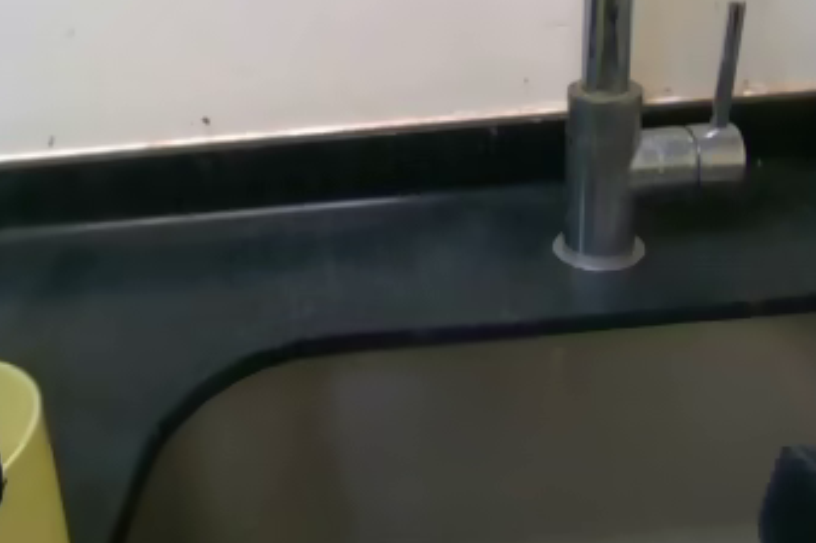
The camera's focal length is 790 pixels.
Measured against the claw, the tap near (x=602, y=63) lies right.
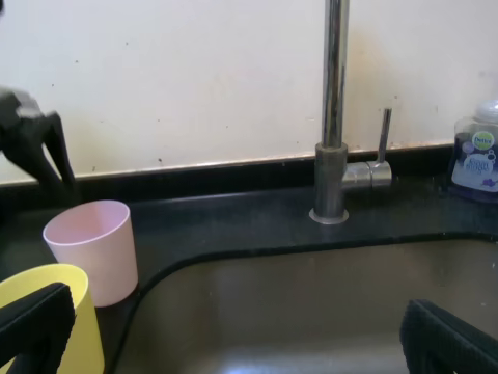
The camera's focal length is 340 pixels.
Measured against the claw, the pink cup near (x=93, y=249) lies left.
